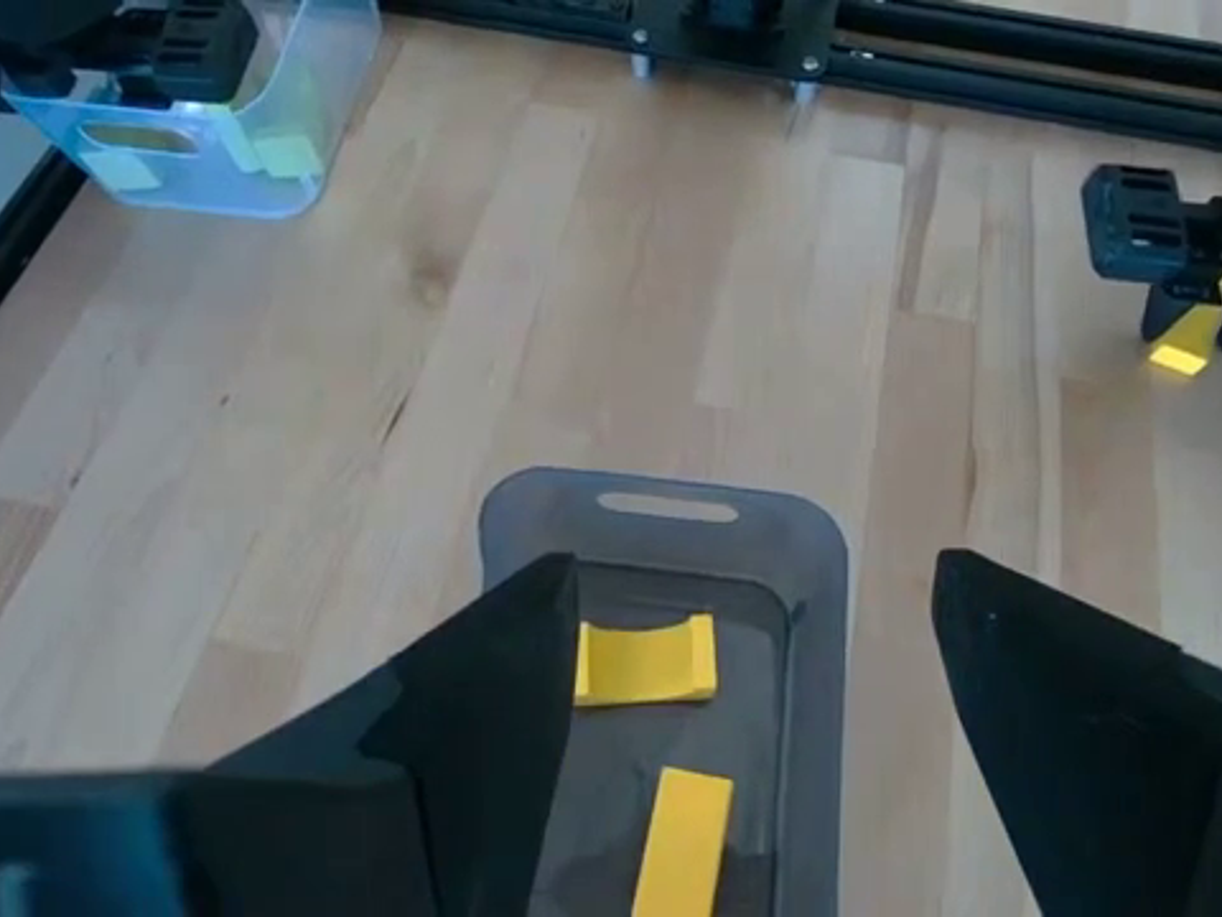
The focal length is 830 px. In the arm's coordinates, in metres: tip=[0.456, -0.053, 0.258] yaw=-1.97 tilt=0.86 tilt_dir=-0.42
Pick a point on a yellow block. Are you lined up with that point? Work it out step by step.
Yellow block: pixel (678, 877)
Spot straight below the gripper: (704, 804)
Error right in the picture: about -0.009 m
Error up in the picture: about -0.027 m
Picture right, in the arm's axes = (cos(yaw), sin(yaw)) = (cos(-1.97), sin(-1.97)) = (-0.389, -0.921)
Picture up, in the arm's axes = (-sin(yaw), cos(yaw)) = (0.921, -0.389)
Move = error right * picture right + error up * picture up = -0.009 * (-0.389, -0.921) + (-0.027) * (0.921, -0.389) = (-0.021, 0.019) m
Target = tip + move = (0.456, -0.053) + (-0.021, 0.019) = (0.435, -0.034) m
Length of the move = sqrt((-0.021)^2 + 0.019^2) = 0.028 m
Lined up (within 0.02 m)? 0.028 >= 0.02, so no
